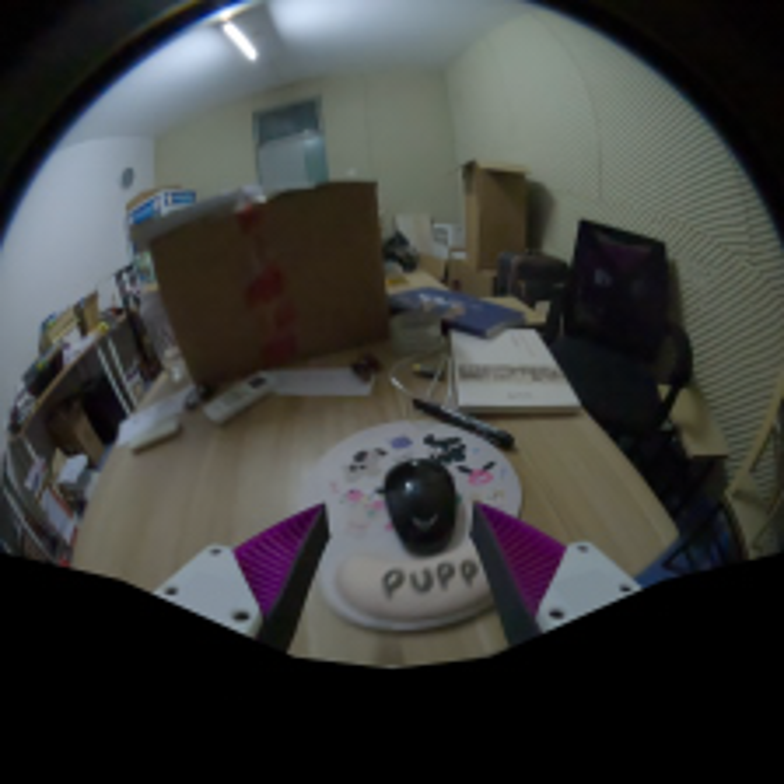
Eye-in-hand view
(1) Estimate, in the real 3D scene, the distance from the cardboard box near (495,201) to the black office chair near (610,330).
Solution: 127.2 centimetres
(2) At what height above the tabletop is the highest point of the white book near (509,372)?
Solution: 1.6 centimetres
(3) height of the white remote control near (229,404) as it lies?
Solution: 1.6 centimetres
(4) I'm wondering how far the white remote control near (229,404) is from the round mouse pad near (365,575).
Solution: 36.0 centimetres
